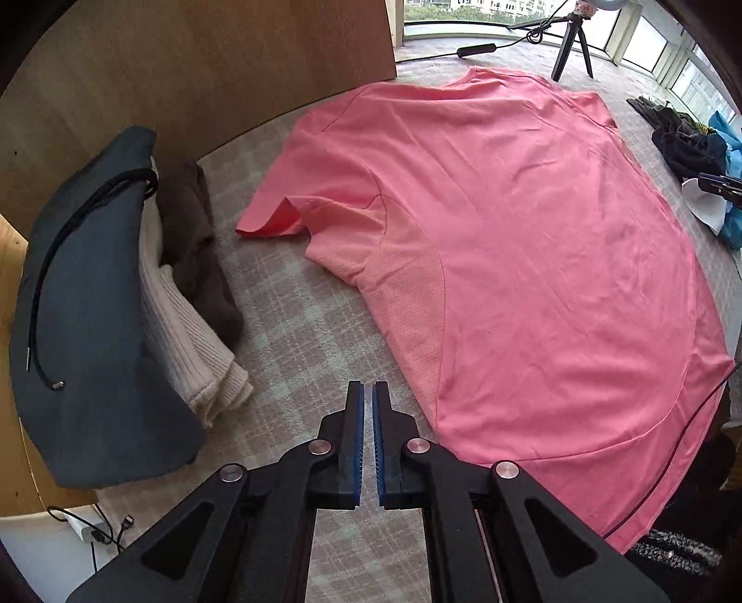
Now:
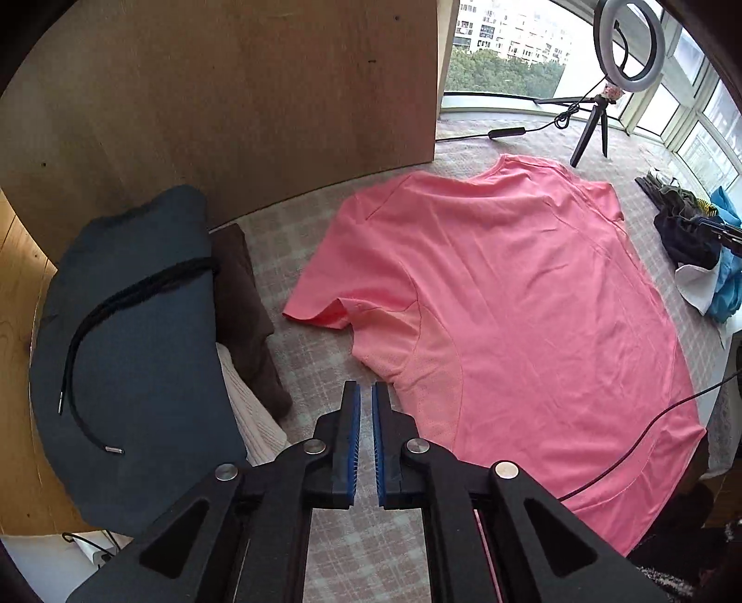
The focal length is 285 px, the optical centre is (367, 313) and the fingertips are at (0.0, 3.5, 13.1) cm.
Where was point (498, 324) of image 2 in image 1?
[481, 215]
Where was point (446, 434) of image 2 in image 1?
[429, 344]
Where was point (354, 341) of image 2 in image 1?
[309, 244]
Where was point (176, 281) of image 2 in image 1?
[105, 198]
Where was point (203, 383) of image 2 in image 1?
[122, 287]
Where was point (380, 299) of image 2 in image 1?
[339, 199]
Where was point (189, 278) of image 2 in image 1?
[117, 192]
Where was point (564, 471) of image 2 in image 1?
[588, 395]
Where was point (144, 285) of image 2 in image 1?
[77, 213]
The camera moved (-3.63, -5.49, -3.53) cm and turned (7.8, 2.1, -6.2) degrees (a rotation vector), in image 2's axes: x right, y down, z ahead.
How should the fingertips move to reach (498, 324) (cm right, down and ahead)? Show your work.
In image 1: (481, 215)
Lens distortion: too large to triangulate
Estimated depth ≈ 27.3 cm
Right of the camera ≈ 13.6 cm
Down from the camera ≈ 1.1 cm
From the fingertips = (right, down, depth) − fingertips = (13.6, 1.1, 27.3) − (0.0, 3.5, 13.1) = (13.6, -2.4, 14.2) cm
Between the fingers? no
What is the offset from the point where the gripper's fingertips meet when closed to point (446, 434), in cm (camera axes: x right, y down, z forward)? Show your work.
In image 1: (429, 344)
Lens distortion: too large to triangulate
Estimated depth ≈ 22.6 cm
Right of the camera ≈ 6.9 cm
Down from the camera ≈ 10.5 cm
From the fingertips = (right, down, depth) − fingertips = (6.9, 10.5, 22.6) − (0.0, 3.5, 13.1) = (6.9, 7.0, 9.5) cm
Between the fingers? no
